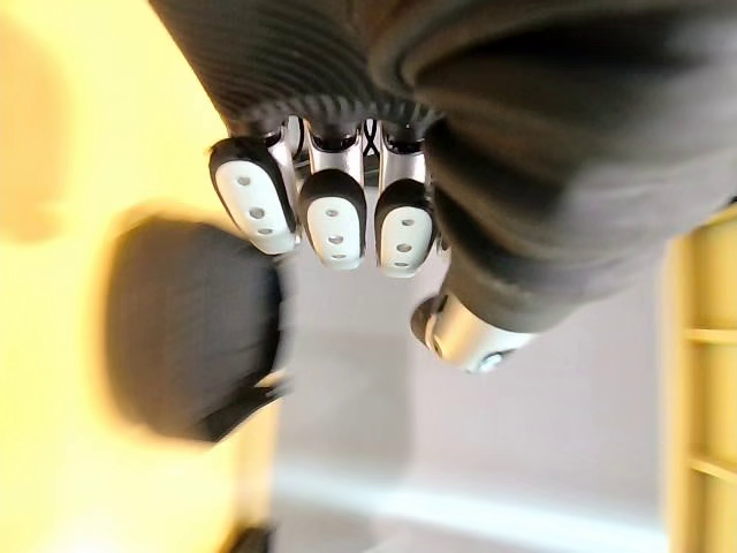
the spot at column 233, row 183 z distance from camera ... 0.099 m
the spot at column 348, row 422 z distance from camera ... 0.869 m
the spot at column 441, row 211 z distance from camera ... 0.071 m
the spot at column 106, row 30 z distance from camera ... 0.205 m
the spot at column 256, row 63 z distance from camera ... 0.065 m
